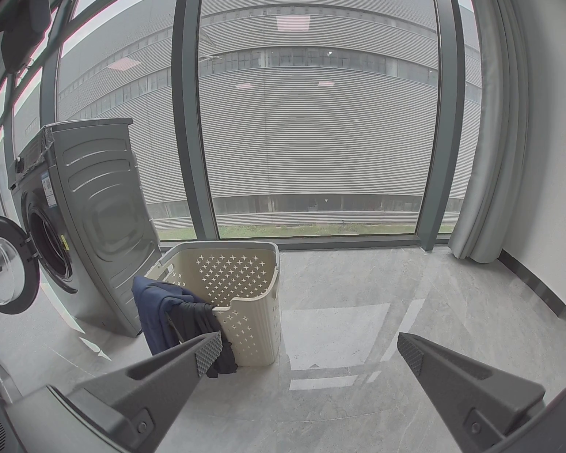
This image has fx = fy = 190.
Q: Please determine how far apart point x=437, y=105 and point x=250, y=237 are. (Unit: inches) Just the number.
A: 59.4
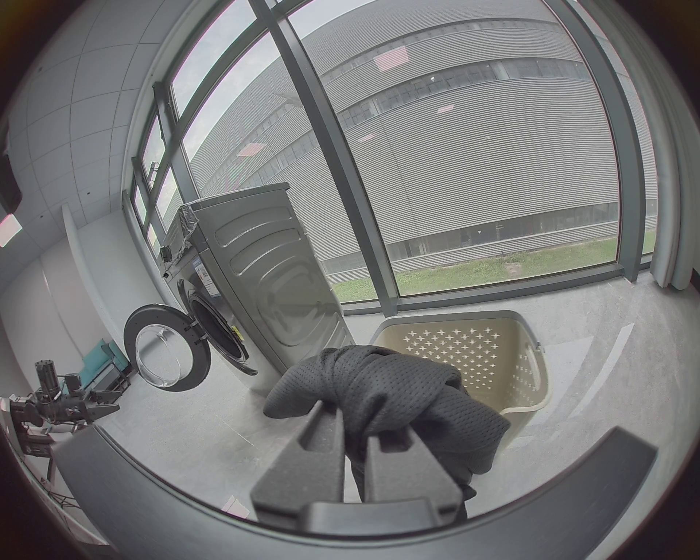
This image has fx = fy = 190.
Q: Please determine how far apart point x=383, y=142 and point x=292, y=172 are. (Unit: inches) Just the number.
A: 21.6
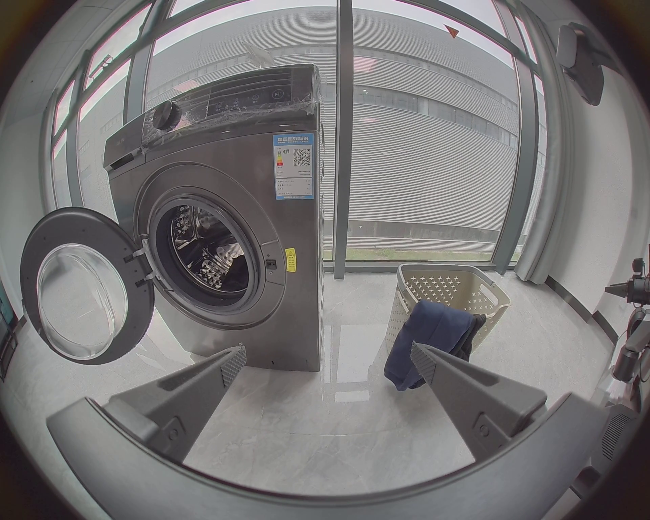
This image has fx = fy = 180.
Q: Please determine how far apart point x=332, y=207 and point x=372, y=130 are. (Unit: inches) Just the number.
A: 20.5
